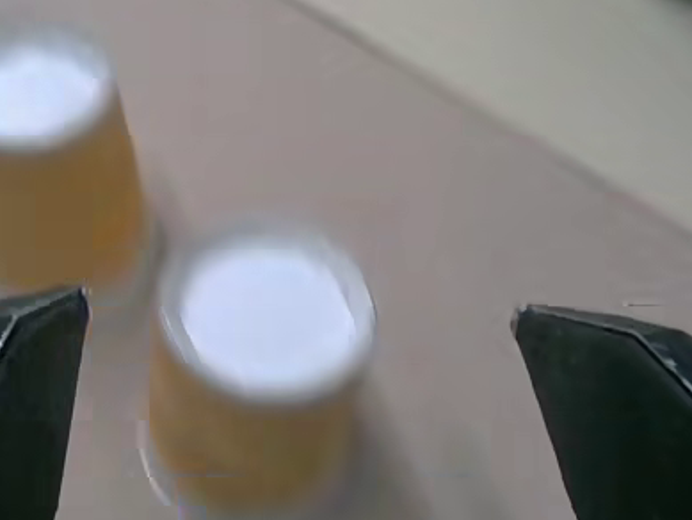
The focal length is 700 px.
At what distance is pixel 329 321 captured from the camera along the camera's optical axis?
169 mm

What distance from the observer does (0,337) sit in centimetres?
7.0

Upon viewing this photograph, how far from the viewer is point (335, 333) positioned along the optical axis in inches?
6.57

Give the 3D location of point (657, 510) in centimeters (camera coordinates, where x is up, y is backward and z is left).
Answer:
(-2.6, -7.5, -3.2)

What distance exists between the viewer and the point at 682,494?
0.072m

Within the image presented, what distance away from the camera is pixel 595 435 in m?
0.087

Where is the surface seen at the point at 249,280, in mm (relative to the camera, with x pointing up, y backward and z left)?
(-5, -171, 24)

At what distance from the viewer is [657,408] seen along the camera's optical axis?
7.6 centimetres

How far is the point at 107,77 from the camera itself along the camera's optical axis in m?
0.195

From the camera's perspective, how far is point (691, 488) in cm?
7.1

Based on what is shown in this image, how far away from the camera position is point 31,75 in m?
0.188
